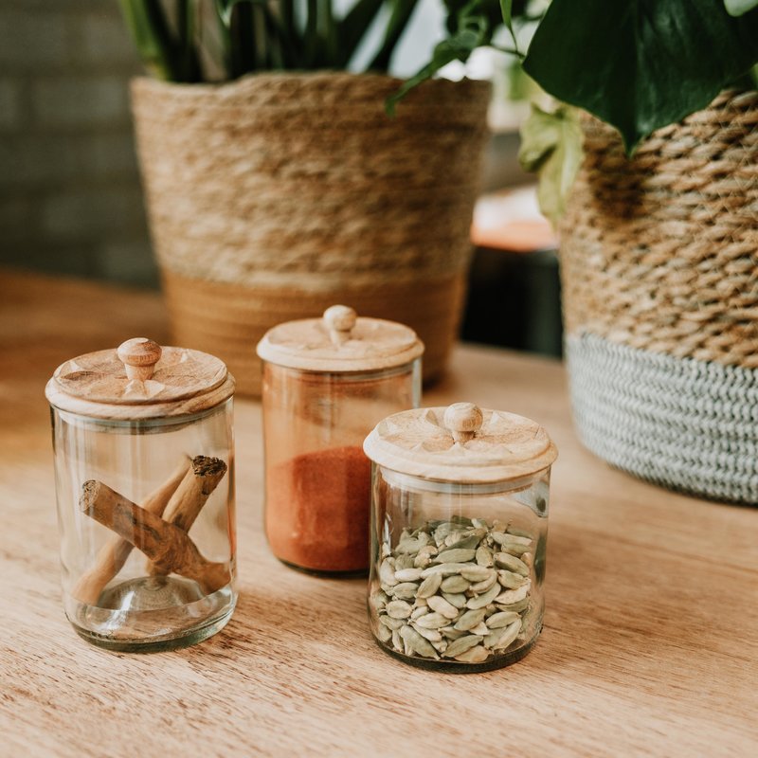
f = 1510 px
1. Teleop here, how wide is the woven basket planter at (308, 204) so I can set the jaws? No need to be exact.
20 cm.
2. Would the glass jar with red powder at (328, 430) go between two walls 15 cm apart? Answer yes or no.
Yes.
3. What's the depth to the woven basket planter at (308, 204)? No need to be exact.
91 cm.
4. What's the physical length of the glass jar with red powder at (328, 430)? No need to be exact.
13 cm.
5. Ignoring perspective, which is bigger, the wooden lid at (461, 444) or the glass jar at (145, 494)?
The glass jar.
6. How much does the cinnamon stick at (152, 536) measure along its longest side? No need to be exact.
7 cm.
